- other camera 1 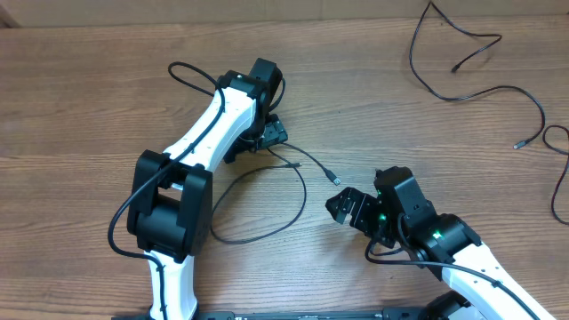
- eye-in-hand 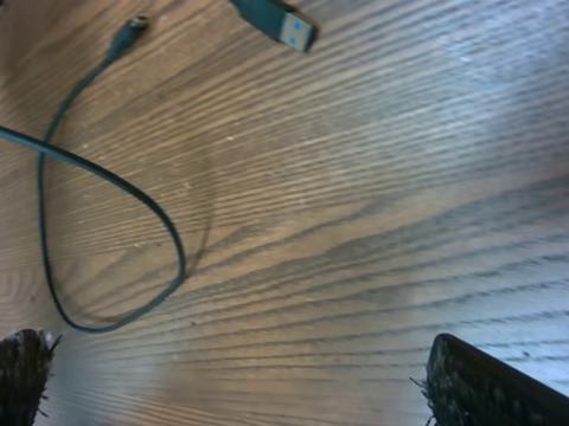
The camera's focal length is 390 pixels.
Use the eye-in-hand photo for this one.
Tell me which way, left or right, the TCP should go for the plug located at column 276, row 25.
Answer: Right
